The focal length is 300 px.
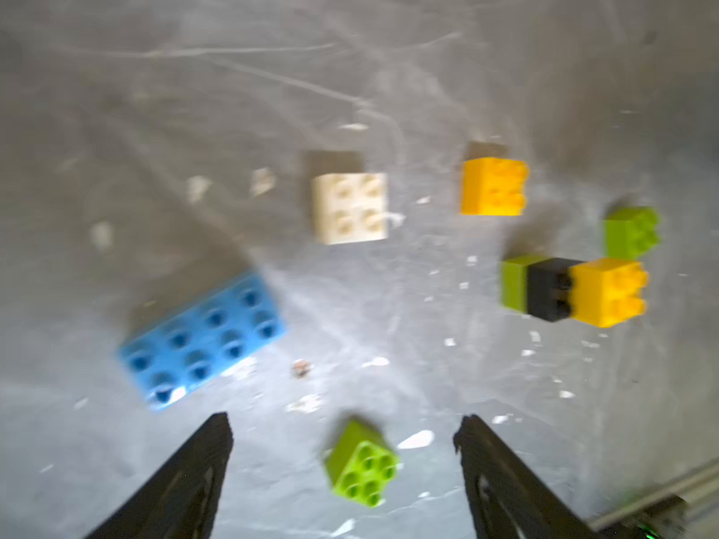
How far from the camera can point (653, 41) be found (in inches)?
10.09

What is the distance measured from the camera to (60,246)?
0.12 meters

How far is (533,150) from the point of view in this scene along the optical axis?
0.22 m

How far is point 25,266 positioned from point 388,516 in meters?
0.25

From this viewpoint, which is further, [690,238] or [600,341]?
[690,238]

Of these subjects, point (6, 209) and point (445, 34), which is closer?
point (6, 209)

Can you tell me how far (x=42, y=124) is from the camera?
0.11 meters

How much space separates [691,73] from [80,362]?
492 millimetres

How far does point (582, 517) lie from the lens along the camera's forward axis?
12.80 inches

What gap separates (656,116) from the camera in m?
0.27

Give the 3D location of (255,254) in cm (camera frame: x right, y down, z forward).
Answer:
(-5.3, -0.7, 15.0)

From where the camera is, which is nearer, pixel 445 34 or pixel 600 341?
pixel 445 34

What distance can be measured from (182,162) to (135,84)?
33 mm

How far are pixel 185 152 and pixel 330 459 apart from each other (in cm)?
17.9

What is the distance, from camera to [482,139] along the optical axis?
199 millimetres

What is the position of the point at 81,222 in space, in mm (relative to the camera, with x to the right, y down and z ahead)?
(-117, -18, 117)

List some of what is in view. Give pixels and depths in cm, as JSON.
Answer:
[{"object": "loose lime green brick", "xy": [360, 461], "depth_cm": 17.4}]

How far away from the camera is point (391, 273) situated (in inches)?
7.31
